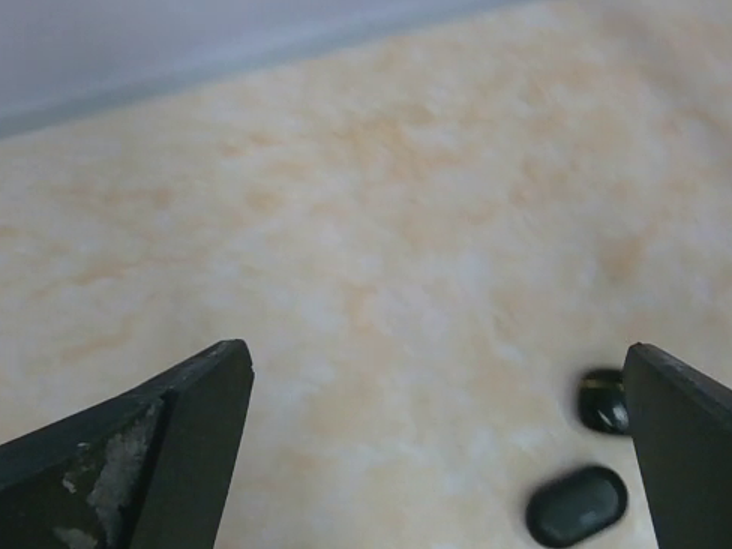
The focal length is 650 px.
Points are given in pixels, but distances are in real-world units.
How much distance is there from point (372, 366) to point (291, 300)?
74mm

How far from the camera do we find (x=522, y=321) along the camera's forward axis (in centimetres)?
44.7

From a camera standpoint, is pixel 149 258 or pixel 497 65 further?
pixel 497 65

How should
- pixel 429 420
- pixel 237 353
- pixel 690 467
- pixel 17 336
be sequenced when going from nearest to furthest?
pixel 690 467 → pixel 237 353 → pixel 429 420 → pixel 17 336

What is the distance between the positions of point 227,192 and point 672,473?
16.73 inches

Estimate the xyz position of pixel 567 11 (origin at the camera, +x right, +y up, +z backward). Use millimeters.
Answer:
(178, 233, -556)

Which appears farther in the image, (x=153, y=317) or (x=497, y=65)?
(x=497, y=65)

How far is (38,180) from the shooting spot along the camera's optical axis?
503 mm

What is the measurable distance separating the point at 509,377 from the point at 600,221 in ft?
0.469

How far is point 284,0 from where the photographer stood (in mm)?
520

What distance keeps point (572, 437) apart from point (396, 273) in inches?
6.45

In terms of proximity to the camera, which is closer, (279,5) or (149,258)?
(149,258)

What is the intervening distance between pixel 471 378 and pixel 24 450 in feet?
1.201

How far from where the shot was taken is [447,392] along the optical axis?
430mm

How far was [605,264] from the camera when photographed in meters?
0.462

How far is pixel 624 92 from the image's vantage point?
0.521m

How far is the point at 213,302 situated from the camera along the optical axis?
1.512 ft

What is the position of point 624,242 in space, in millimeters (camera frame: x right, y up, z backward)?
(194, 24, -468)

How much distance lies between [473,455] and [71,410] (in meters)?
0.260

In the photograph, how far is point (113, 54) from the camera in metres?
0.515

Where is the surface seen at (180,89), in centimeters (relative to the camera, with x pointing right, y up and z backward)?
(-14.6, 14.8, -53.3)

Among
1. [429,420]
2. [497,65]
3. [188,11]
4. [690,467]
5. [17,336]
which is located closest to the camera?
[690,467]

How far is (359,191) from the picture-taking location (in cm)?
49.2
